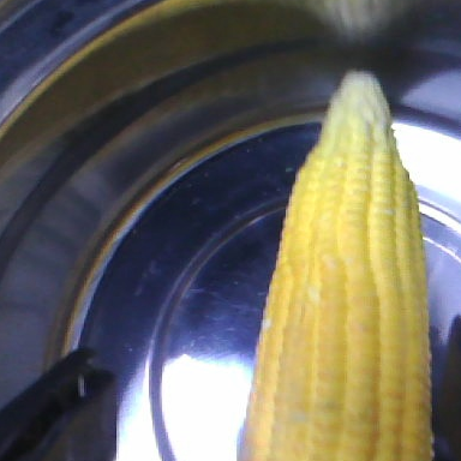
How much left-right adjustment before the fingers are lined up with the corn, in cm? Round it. Right 1 cm
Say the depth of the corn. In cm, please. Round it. Approx. 10 cm
